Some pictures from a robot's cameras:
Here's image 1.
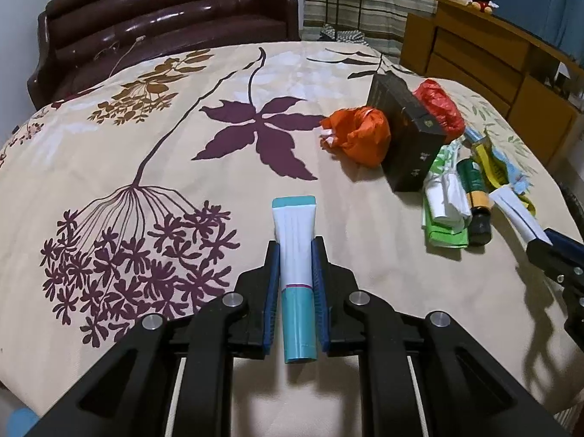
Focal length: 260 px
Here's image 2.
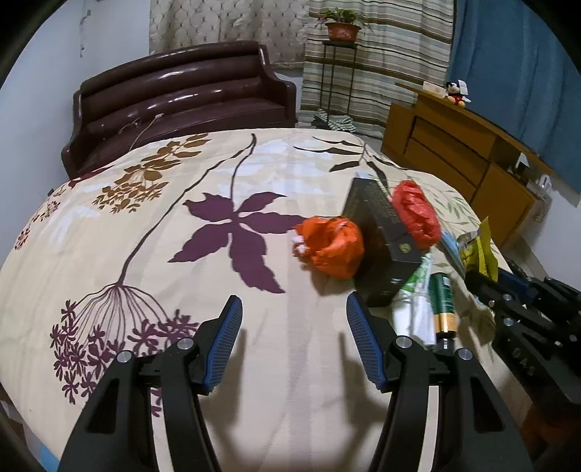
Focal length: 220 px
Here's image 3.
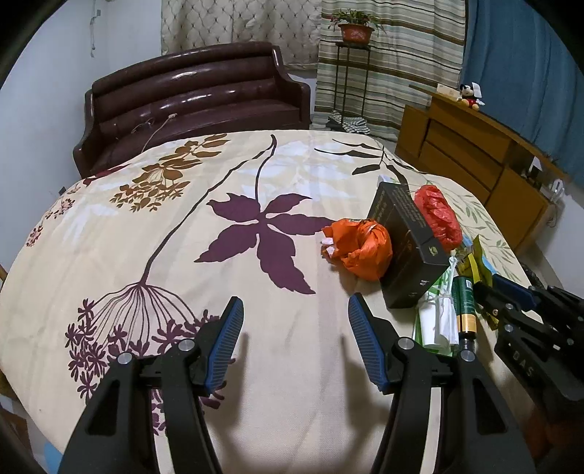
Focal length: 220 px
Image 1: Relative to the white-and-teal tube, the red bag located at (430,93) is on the right in the image.
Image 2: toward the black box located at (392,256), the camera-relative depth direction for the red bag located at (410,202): closer
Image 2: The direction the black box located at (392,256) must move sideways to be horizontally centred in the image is left.
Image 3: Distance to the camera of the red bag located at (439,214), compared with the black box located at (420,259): farther.
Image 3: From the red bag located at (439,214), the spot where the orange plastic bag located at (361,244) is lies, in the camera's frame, 8.4 cm to the left, 2.7 cm down and 2.2 cm back.
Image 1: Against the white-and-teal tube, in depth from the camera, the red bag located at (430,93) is farther.
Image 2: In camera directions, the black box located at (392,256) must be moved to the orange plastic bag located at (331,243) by 3.0 cm to the left, 0.7 cm up and 3.0 cm forward.
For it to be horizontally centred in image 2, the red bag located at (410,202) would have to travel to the left.
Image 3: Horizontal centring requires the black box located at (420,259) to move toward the left.
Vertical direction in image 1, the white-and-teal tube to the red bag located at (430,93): up.
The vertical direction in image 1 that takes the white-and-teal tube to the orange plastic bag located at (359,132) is up.
